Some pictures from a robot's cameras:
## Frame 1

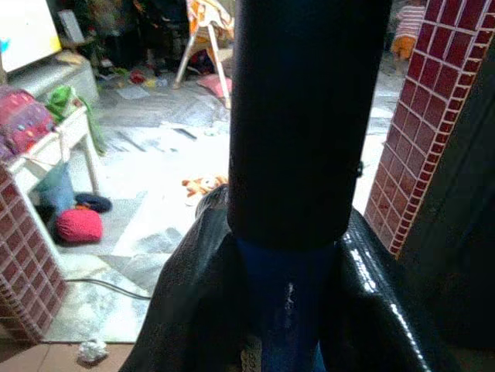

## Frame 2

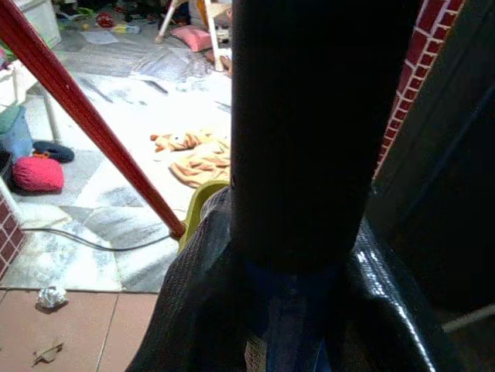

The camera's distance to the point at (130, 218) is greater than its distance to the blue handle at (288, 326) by 99.9 centimeters.
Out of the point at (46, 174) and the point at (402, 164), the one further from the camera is the point at (46, 174).
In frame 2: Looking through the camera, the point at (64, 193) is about 111.4 centimeters away.
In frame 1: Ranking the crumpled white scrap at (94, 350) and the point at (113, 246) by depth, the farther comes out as the point at (113, 246).
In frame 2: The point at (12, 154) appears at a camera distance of 111.0 centimeters.
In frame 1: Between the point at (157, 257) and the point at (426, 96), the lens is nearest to the point at (426, 96).
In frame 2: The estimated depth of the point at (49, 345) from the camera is 76.1 centimeters.
